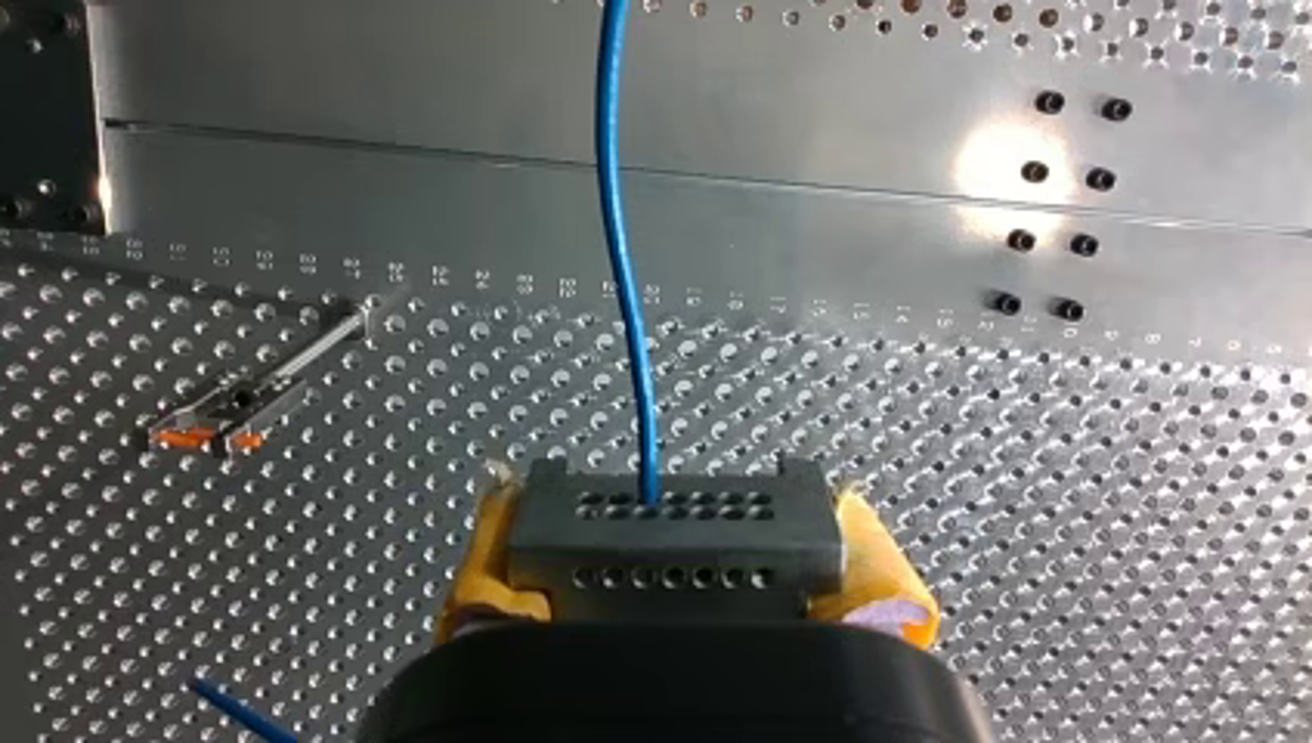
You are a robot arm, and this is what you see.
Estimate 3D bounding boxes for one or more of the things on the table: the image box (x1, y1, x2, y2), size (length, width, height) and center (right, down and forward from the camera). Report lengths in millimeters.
- metal clamp: [136, 294, 396, 458]; [39, 18, 156]; [-142, -3, 365] mm

